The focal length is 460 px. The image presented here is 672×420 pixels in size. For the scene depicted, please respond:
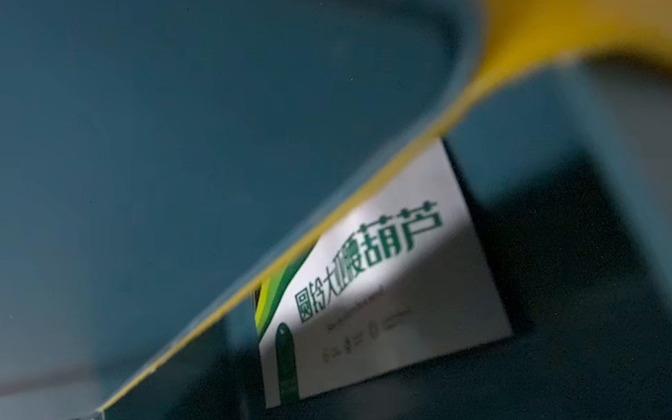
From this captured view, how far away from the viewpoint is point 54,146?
37mm

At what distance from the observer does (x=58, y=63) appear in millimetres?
34

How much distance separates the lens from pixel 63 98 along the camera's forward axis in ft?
0.12

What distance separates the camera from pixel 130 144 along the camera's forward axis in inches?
1.54

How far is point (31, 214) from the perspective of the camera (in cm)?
4.0

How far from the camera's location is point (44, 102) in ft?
0.11
